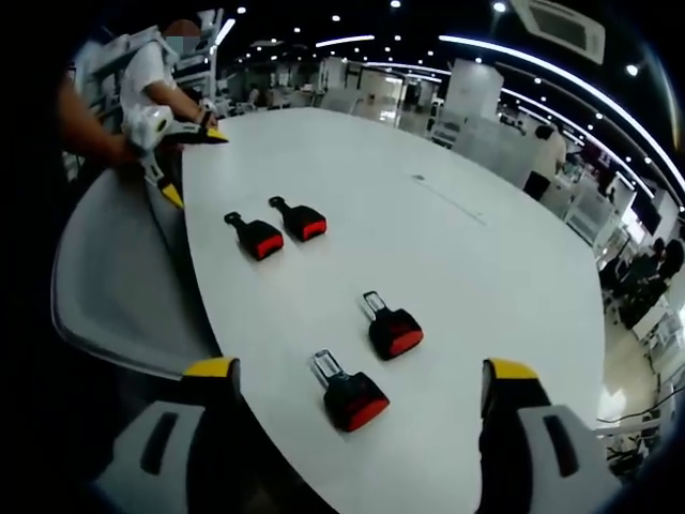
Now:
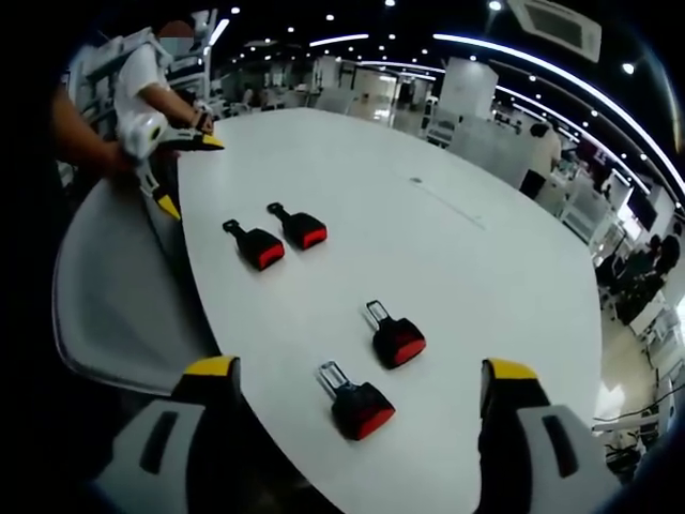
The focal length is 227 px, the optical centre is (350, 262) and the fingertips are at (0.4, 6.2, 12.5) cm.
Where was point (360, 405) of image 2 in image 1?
[352, 394]
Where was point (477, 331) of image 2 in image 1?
[478, 326]
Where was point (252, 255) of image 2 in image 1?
[251, 245]
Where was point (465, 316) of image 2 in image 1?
[464, 310]
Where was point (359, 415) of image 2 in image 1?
[350, 405]
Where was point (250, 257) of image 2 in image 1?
[250, 247]
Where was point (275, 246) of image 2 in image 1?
[274, 237]
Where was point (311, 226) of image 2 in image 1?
[312, 218]
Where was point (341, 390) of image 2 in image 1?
[334, 379]
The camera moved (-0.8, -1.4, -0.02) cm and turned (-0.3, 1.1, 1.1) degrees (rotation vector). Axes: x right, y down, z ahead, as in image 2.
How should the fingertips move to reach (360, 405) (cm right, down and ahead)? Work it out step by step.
Same point in image 1: (352, 394)
Lens distortion: too large to triangulate
Estimated depth ~ 18.0 cm
Right of the camera ~ 0.9 cm
Down from the camera ~ 13.3 cm
Offset = (right, down, depth) - fingertips = (0.9, 13.3, 18.0) - (0.4, 6.2, 12.5) = (0.5, 7.1, 5.5) cm
Would the fingertips close on that exact spot? no
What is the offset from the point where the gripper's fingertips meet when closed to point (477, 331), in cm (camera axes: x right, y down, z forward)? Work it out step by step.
Same point in image 1: (478, 326)
Lens distortion: too large to triangulate
Estimated depth ~ 28.2 cm
Right of the camera ~ 18.7 cm
Down from the camera ~ 10.1 cm
Offset = (right, down, depth) - fingertips = (18.7, 10.1, 28.2) - (0.4, 6.2, 12.5) = (18.3, 3.9, 15.7) cm
Would the fingertips close on that exact spot? no
